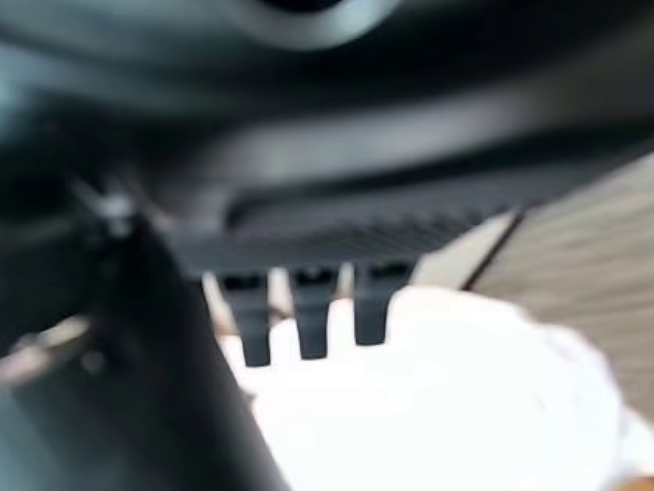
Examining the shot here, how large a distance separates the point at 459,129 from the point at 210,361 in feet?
0.21

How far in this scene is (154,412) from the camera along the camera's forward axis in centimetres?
8.2

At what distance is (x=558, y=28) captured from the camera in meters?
0.06

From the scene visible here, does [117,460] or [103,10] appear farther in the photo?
[117,460]

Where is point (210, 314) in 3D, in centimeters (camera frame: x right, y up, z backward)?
(-2.8, -1.6, -10.9)

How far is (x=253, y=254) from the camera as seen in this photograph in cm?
9.7

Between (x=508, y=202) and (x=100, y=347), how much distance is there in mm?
73

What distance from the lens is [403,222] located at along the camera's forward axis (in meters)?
0.08

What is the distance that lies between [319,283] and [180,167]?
87 millimetres

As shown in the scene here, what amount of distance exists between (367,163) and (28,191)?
54mm

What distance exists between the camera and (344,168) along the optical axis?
6.6 centimetres

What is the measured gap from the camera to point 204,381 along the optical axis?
0.09 meters

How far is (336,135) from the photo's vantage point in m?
0.06

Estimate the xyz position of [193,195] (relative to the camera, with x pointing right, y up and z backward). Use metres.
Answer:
(-0.019, 0.007, -0.066)

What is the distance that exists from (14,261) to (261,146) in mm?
49

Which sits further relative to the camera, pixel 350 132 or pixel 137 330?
pixel 137 330

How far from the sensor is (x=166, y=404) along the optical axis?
0.08 metres

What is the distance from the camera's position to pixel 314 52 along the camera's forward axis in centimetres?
5.9

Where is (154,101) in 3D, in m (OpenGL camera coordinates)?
(-0.021, 0.017, -0.059)
